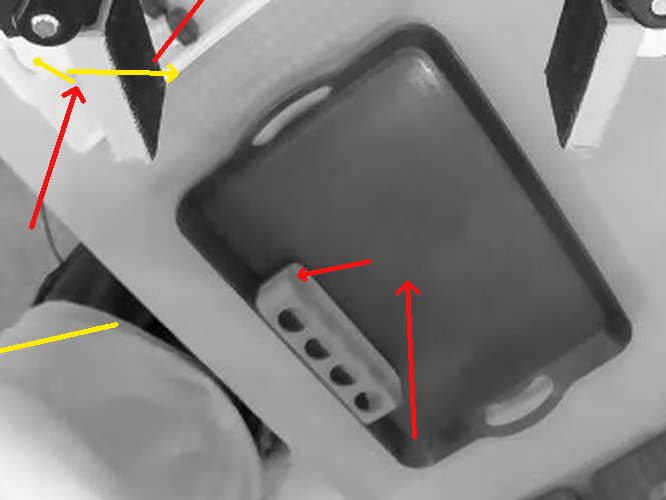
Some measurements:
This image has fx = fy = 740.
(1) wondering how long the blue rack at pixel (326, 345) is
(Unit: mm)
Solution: 178 millimetres
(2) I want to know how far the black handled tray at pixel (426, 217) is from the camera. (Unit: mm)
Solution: 670 millimetres
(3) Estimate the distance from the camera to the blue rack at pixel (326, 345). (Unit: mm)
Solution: 671 millimetres
